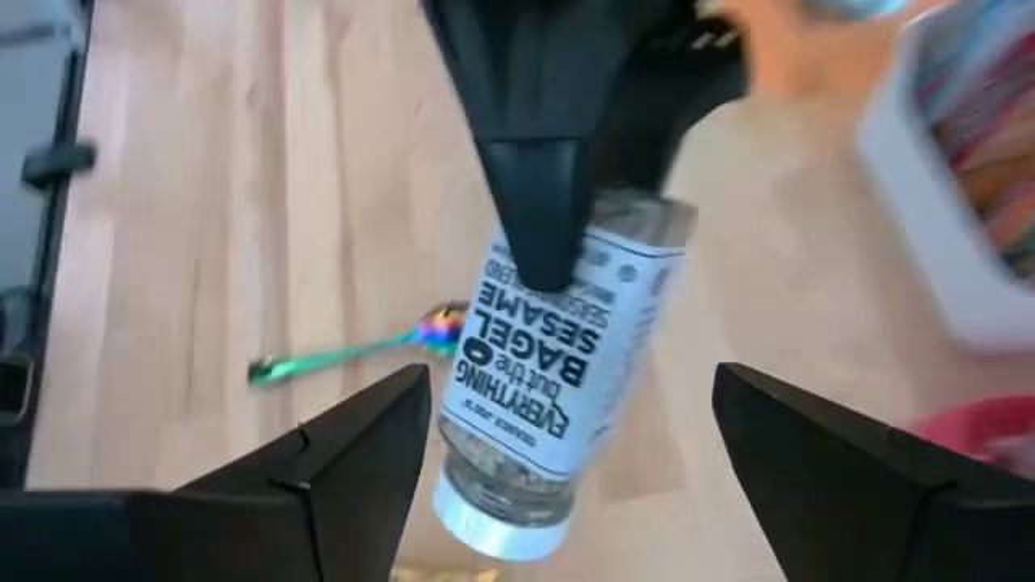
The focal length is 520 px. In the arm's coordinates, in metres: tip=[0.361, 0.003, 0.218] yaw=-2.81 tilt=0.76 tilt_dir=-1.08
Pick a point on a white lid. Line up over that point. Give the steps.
White lid: at (511, 542)
Going straight down, the gripper lands at: (574, 398)
Offset right in the picture ≈ -0.020 m
Offset up in the picture ≈ -0.032 m
Picture right, in the arm's axes = (cos(yaw), sin(yaw)) = (cos(-2.81), sin(-2.81)) = (-0.946, -0.326)
Picture up, in the arm's axes = (-sin(yaw), cos(yaw)) = (0.326, -0.946)
Move = offset right · picture right + offset up · picture up = -0.020 · (-0.946, -0.326) + (-0.032) · (0.326, -0.946) = (0.008, 0.037) m
Target = tip + move = (0.361, 0.003) + (0.008, 0.037) = (0.369, 0.040) m
Length of the move = √(0.008² + 0.037²) = 0.038 m
Lined up before moving (within 0.02 m)? 0.038 ≥ 0.02, so no
